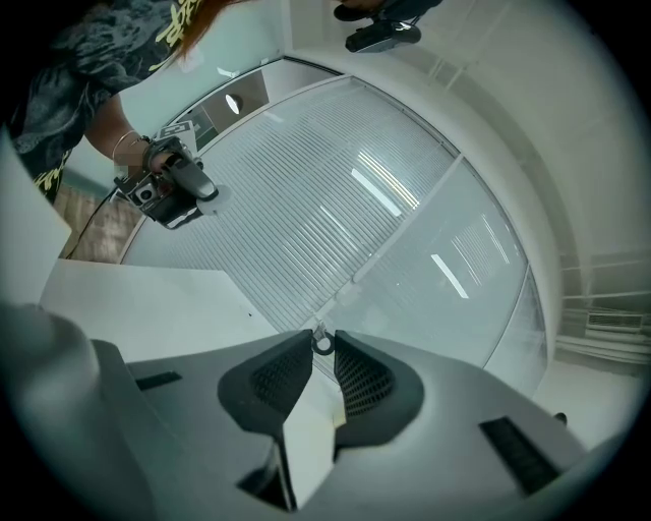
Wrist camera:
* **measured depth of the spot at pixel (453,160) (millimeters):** 777
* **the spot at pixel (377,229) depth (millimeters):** 664
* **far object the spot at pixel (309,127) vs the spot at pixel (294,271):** spot at pixel (309,127)
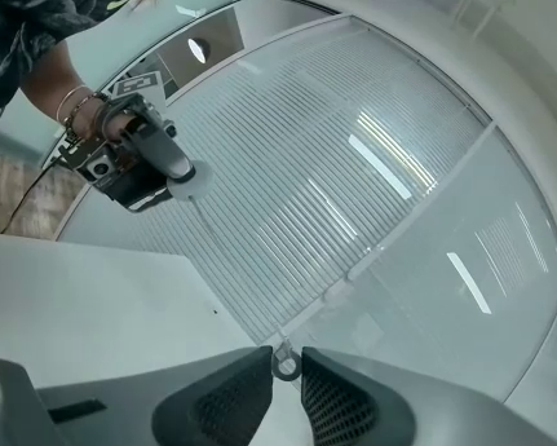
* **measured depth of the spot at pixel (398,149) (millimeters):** 685
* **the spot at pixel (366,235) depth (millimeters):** 614
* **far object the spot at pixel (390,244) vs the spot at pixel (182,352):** spot at pixel (390,244)
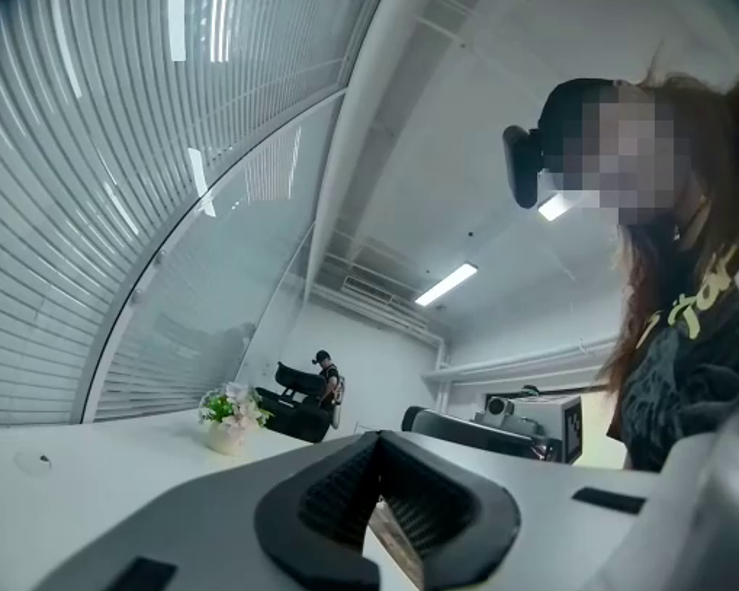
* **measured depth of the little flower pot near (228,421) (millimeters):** 436
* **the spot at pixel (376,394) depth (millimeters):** 3489
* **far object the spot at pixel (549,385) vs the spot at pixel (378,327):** spot at pixel (378,327)
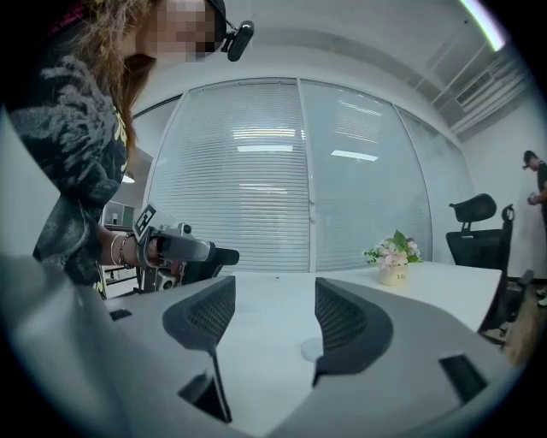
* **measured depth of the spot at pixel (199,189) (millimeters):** 702
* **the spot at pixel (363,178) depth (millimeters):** 700
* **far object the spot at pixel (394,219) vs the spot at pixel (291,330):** spot at pixel (394,219)
